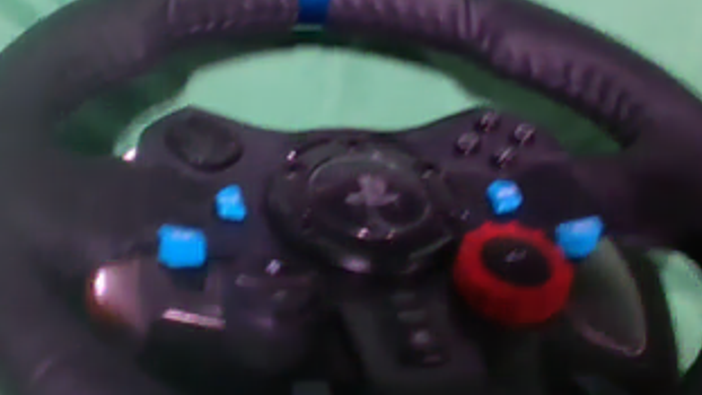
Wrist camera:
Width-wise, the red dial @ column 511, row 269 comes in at 3.4 cm.
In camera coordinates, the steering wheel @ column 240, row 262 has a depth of 31.2 cm.
